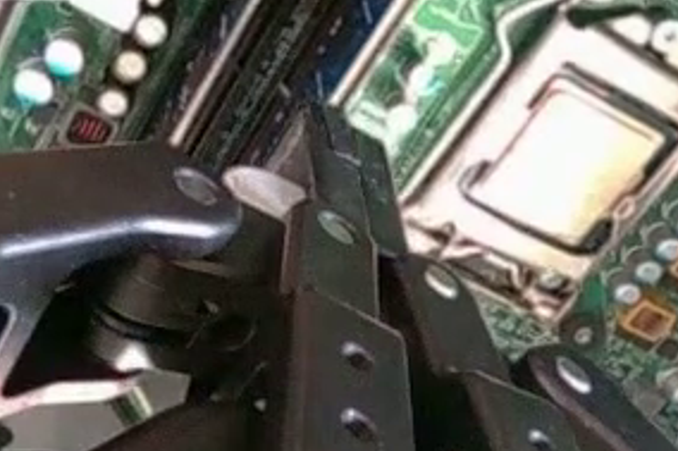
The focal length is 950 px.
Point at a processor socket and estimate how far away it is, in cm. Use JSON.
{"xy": [586, 125], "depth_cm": 20.3}
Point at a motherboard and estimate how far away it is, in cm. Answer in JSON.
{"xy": [672, 29], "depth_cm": 19.4}
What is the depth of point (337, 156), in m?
0.155
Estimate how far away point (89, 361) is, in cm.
11.3
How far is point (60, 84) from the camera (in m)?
0.203
